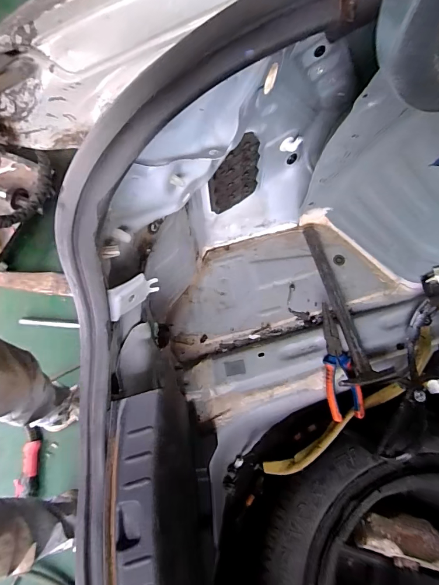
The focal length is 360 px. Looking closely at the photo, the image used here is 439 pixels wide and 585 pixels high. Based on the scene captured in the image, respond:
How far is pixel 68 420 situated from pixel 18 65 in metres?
1.010

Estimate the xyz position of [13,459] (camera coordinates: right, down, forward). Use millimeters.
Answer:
(-600, 486, 1062)

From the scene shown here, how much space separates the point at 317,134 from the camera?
2.297 feet

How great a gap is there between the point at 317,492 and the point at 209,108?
57.5 cm

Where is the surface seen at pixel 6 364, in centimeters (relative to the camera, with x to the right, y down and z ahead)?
(-37.4, 12.7, 64.0)

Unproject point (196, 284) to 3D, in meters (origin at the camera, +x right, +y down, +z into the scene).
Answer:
(-0.045, -0.016, 0.716)

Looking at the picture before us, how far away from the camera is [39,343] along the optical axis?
45.97 inches

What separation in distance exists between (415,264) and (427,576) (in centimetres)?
51.8

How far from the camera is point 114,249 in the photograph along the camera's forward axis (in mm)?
325

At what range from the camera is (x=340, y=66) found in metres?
0.555

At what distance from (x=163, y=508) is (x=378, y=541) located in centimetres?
41.6

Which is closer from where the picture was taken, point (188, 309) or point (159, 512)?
point (159, 512)

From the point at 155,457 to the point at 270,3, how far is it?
0.387 m

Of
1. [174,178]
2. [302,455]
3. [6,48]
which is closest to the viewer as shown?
[6,48]

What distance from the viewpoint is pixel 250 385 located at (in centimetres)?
64.9

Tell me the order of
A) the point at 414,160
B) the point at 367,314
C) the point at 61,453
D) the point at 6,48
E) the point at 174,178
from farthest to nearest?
the point at 61,453 > the point at 367,314 > the point at 414,160 > the point at 174,178 > the point at 6,48

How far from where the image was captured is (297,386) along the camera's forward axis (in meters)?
0.654

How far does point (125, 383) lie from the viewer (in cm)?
43.0

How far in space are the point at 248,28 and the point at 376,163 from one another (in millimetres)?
464

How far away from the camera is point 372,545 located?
0.587 metres

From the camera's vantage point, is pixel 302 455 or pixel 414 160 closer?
pixel 414 160

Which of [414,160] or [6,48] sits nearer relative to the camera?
[6,48]

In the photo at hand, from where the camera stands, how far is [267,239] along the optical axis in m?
0.749
